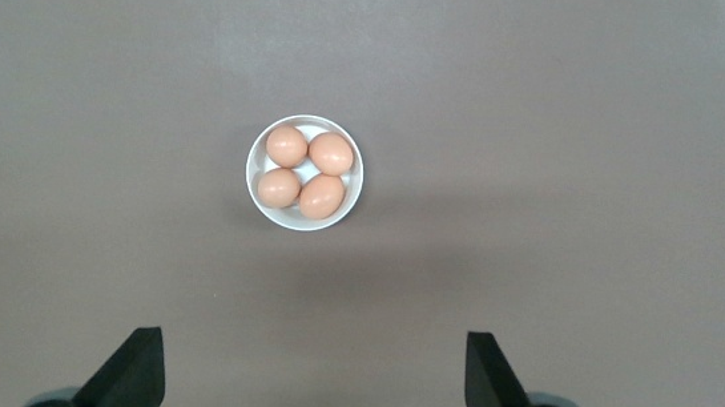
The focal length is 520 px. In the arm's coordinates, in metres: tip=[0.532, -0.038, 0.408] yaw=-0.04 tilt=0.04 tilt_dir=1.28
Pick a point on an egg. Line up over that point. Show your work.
Egg: at (321, 196)
Spot straight below the gripper: (336, 185)
Offset right in the picture: about -0.015 m
Offset up in the picture: about -0.010 m
Picture right, in the arm's axes = (cos(yaw), sin(yaw)) = (cos(-0.04), sin(-0.04)) = (0.999, -0.040)
Picture up, in the arm's axes = (-sin(yaw), cos(yaw)) = (0.040, 0.999)
Move = offset right * picture right + offset up * picture up = -0.015 * (0.999, -0.040) + (-0.010) * (0.040, 0.999) = (-0.015, -0.009) m
New position = tip + move = (0.532, -0.038) + (-0.015, -0.009) = (0.517, -0.047) m
Distance to move = sqrt((-0.015)^2 + (-0.009)^2) = 0.017 m
Already lined up (within 0.02 m)? 0.017 < 0.02, so yes
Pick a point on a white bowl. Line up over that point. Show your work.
White bowl: at (310, 125)
Spot straight below the gripper: (336, 185)
Offset right in the picture: about -0.026 m
Offset up in the picture: about 0.060 m
Picture right, in the arm's axes = (cos(yaw), sin(yaw)) = (cos(-0.04), sin(-0.04)) = (0.999, -0.040)
Picture up, in the arm's axes = (-sin(yaw), cos(yaw)) = (0.040, 0.999)
Move = offset right * picture right + offset up * picture up = -0.026 * (0.999, -0.040) + 0.060 * (0.040, 0.999) = (-0.024, 0.061) m
New position = tip + move = (0.532, -0.038) + (-0.024, 0.061) = (0.508, 0.023) m
Distance to move = sqrt((-0.024)^2 + 0.061^2) = 0.066 m
Already lined up (within 0.02 m)? 0.066 >= 0.02, so no
